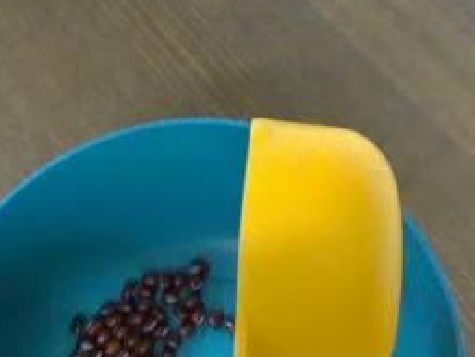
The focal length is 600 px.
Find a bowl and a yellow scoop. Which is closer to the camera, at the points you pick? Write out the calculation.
Bowl: at (128, 208), depth ≈ 24.4 cm
Yellow scoop: at (320, 211), depth ≈ 10.5 cm
Comparison: 10.5 < 24.4
Answer: yellow scoop
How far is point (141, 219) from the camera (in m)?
0.25
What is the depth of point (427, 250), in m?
0.20
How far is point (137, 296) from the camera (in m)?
0.26
